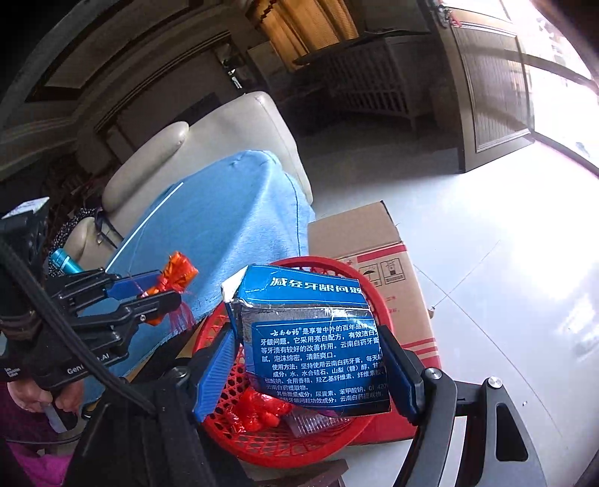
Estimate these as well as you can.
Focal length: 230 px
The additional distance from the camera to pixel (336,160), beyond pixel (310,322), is 152.6 centimeters.
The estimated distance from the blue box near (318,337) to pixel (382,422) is 22.6 centimeters.
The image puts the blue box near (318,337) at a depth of 9.4 centimeters.
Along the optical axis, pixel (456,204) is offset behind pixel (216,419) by 70.7 centimeters.
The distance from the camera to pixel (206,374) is 7.3 centimeters.
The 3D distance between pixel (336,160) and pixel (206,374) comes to 178.7 centimeters.
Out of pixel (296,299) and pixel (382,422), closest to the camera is pixel (296,299).
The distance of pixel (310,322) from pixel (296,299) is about 1.3 centimeters.
